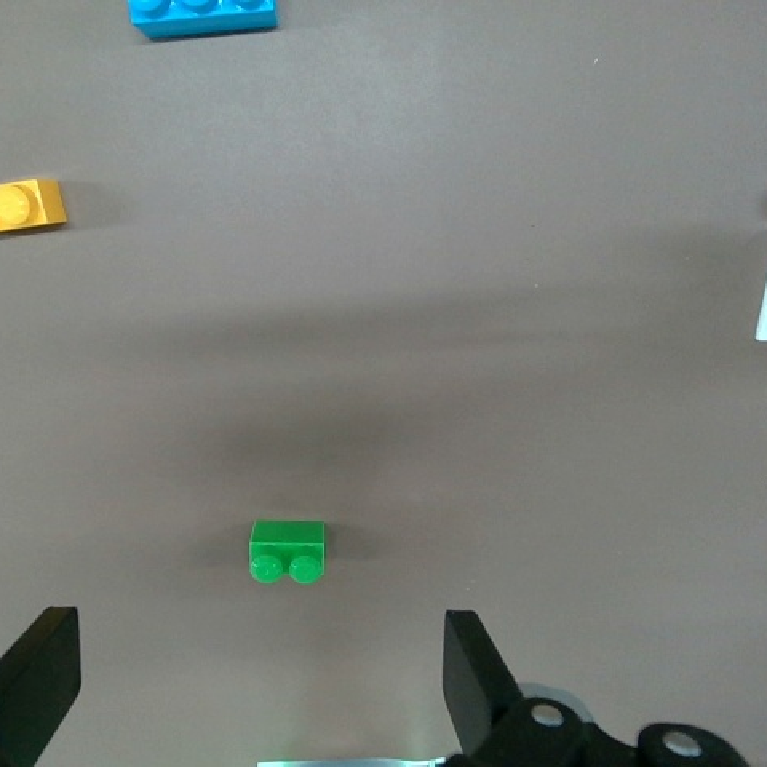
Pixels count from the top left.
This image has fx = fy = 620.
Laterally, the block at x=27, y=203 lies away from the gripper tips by 185 mm left.
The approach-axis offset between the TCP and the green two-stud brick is 340 mm.
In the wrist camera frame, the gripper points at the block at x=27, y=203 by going up.
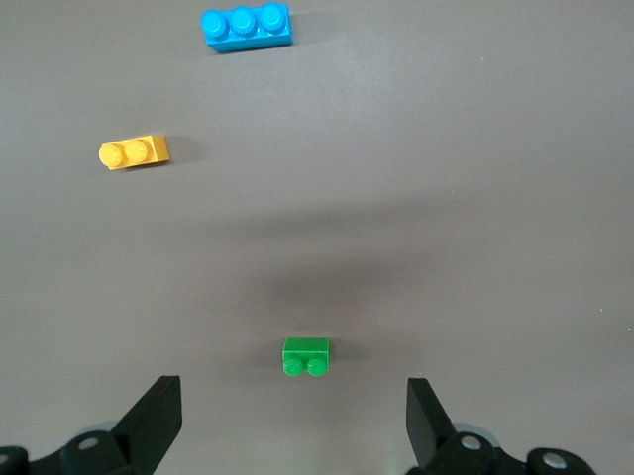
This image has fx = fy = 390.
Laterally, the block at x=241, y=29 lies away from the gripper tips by 74 mm left.
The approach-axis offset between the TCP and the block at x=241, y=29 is 267 mm.
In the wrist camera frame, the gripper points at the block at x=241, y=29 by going up.
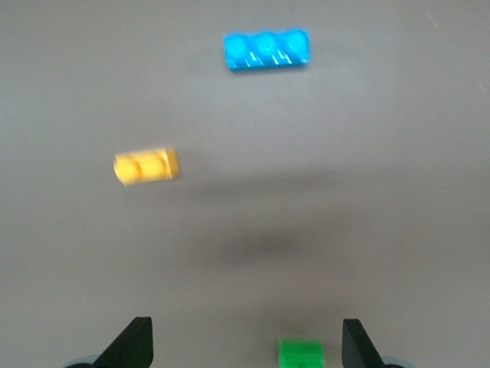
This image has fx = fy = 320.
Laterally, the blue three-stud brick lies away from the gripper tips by 6 mm right.
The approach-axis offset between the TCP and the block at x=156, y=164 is 238 mm.
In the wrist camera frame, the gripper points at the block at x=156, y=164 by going up.
